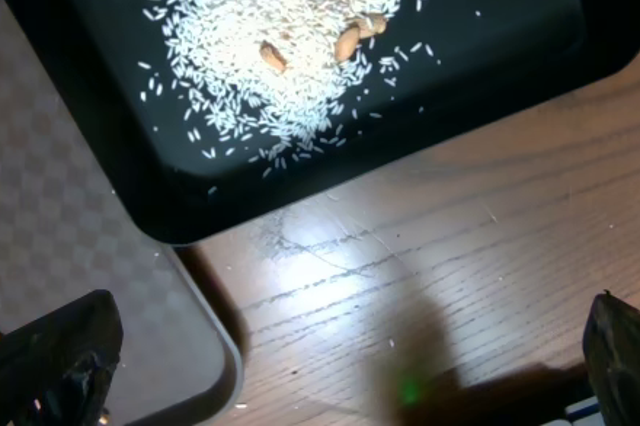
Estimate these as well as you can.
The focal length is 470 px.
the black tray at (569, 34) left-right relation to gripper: right
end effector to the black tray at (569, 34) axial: 19.2 cm
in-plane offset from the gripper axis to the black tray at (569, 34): right: 12.1 cm and up: 2.8 cm
